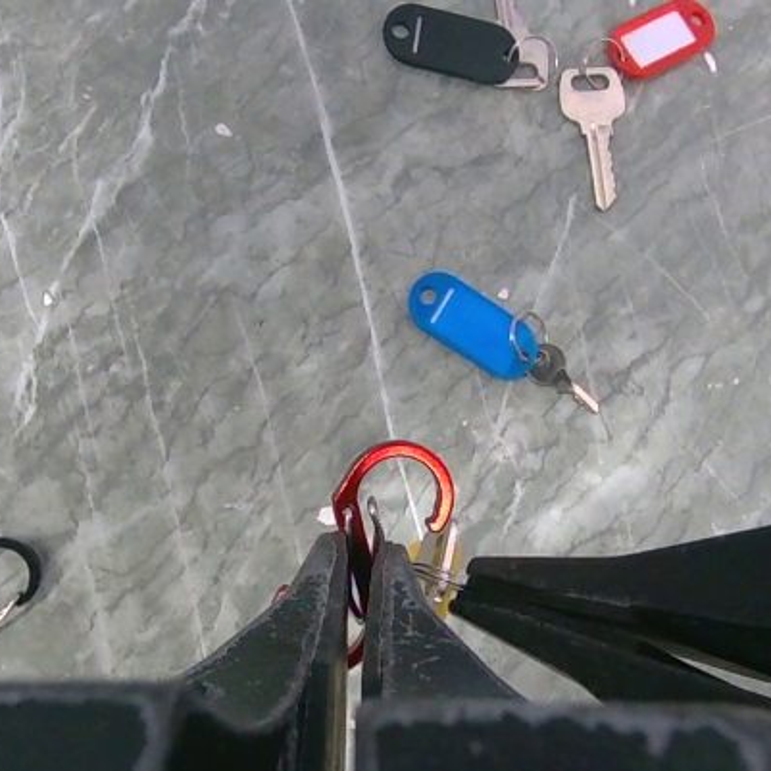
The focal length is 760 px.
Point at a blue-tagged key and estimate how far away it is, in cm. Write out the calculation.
Position in the image: (470, 323)
Opposite edges: (411, 286), (535, 365)
Span in the image = sqrt((535 - 411)**2 + (365 - 286)**2) = 147 px
True span ~ 5.0 cm
Distance = focal length * true span / span in the image = 760 * 5.0 / 147 = 25.9 cm
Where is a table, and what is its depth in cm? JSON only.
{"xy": [75, 289], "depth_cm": 23.3}
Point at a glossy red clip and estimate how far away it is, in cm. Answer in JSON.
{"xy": [395, 504], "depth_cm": 25.1}
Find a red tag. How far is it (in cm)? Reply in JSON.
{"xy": [662, 35], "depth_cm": 27.9}
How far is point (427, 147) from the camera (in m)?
0.261
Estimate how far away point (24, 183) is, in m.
0.232
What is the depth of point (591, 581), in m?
0.117
